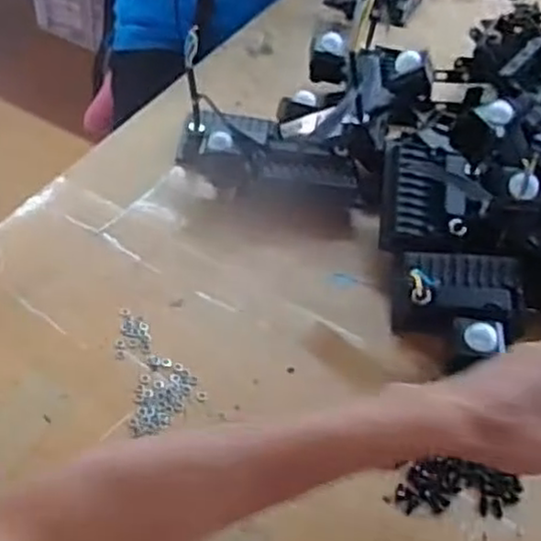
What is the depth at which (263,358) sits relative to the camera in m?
0.587

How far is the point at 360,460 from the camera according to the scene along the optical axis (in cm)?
38.0

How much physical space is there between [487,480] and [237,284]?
10.45 inches

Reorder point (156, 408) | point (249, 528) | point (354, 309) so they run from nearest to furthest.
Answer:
1. point (249, 528)
2. point (156, 408)
3. point (354, 309)

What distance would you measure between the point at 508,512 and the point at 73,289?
0.393 m

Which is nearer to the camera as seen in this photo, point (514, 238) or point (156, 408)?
point (156, 408)

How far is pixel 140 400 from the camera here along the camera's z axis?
1.761 ft

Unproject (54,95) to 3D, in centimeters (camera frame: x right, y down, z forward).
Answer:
(-72.7, -57.7, 237.9)

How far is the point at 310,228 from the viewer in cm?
70.4

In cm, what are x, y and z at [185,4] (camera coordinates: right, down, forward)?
(-13.9, -40.8, 116.4)

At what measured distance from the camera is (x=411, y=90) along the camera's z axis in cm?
73.2

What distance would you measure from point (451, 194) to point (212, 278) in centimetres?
22.2

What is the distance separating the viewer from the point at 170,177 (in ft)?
2.382

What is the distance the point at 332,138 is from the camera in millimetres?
711

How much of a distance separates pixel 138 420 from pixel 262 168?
29.6 cm

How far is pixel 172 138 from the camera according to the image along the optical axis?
2.516 feet

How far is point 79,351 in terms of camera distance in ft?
1.836

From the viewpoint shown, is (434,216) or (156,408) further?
(434,216)

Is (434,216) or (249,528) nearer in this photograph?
(249,528)

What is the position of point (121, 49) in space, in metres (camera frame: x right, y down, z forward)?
(-0.253, -0.364, 1.216)

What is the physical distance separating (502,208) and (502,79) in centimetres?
24.5

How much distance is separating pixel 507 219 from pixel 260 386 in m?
0.277

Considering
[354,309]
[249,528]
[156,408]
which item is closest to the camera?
[249,528]
